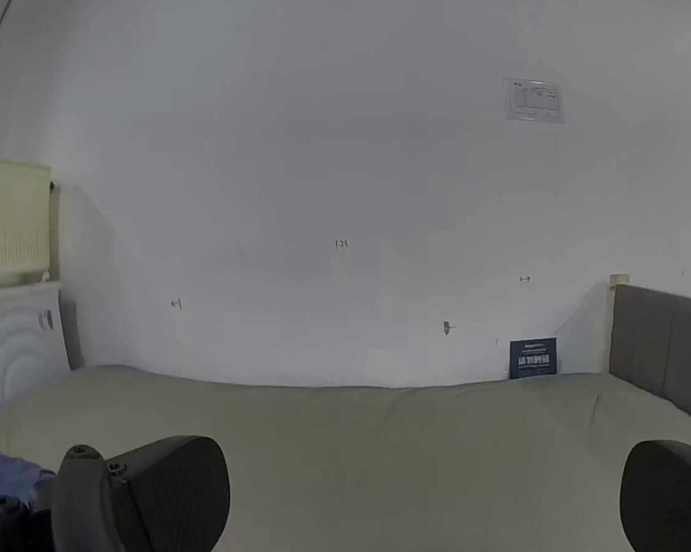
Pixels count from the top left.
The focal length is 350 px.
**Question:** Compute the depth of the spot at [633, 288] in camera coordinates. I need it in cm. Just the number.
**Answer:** 83

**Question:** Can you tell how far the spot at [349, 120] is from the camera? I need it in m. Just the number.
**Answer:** 1.10

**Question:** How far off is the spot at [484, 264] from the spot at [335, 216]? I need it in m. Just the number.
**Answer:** 0.51

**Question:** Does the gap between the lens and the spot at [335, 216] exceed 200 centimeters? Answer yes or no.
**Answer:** no

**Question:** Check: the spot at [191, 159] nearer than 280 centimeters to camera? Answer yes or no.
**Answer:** yes

